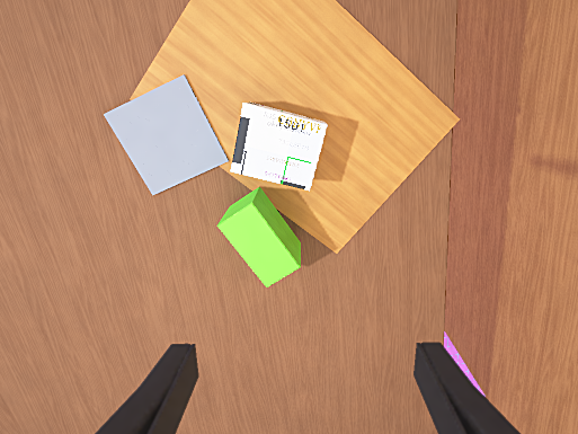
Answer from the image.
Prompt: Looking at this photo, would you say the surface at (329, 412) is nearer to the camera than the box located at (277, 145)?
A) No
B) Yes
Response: A

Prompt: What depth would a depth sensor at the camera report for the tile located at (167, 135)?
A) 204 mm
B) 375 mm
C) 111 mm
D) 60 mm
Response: B

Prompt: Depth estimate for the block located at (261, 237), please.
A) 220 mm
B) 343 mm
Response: B

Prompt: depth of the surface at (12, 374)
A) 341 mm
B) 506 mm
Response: B

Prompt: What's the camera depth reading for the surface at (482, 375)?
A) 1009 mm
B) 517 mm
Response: A

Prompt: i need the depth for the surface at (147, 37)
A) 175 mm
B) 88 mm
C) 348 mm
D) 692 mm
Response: C

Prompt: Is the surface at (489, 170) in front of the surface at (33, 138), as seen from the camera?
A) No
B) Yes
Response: A

